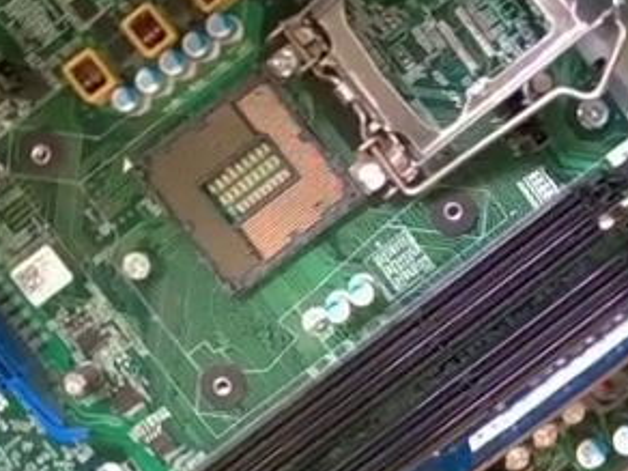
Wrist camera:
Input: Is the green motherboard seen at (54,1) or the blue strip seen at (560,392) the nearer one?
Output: blue strip
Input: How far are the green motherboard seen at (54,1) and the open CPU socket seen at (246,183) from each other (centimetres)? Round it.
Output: 7
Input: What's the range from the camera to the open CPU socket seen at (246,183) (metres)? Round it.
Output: 0.22
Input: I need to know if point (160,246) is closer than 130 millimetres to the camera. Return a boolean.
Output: False
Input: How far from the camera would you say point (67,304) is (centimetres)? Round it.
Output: 23
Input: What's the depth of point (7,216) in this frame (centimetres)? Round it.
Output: 23
